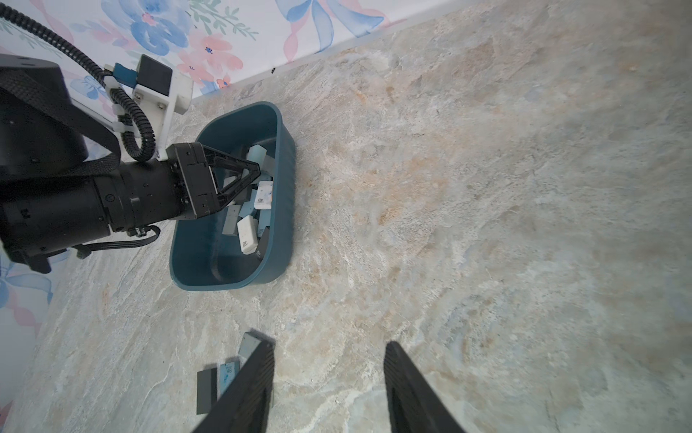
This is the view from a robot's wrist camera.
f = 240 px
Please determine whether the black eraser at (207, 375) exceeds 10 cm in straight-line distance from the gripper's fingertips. Yes
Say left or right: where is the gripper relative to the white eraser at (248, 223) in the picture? Right
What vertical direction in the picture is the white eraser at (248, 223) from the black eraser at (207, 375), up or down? Up
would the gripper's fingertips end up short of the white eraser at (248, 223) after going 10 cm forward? Yes
